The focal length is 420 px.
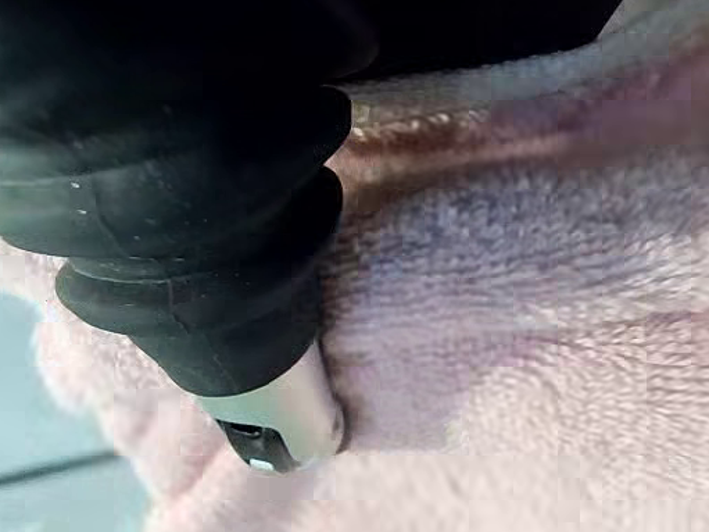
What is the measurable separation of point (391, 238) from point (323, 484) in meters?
0.077

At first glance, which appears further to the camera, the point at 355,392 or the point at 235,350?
the point at 355,392

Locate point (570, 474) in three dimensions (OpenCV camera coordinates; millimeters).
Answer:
(49, 47, 92)

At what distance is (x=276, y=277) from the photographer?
0.199ft

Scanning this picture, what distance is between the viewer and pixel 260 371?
0.229 ft

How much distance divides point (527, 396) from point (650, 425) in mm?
24

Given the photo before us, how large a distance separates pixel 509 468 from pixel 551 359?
35 millimetres

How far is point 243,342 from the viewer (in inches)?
2.55

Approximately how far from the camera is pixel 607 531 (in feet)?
0.303

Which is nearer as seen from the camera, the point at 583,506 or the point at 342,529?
the point at 583,506

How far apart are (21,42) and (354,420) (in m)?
0.091

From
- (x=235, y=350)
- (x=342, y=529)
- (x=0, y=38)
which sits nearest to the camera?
(x=0, y=38)

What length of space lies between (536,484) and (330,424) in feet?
0.165

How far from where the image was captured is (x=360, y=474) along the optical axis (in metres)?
0.112

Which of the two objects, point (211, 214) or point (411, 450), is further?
point (411, 450)

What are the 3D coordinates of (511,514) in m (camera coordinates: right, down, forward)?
(0.038, 0.061, 0.100)

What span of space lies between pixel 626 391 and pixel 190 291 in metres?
0.080

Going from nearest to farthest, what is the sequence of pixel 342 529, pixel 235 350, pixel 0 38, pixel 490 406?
pixel 0 38 → pixel 235 350 → pixel 490 406 → pixel 342 529

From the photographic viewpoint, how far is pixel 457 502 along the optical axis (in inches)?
4.13

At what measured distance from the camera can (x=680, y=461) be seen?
0.270 ft

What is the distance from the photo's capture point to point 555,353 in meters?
0.078

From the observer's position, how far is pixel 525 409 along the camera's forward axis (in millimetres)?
87

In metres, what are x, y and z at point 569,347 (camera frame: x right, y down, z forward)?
(0.040, 0.015, 0.077)
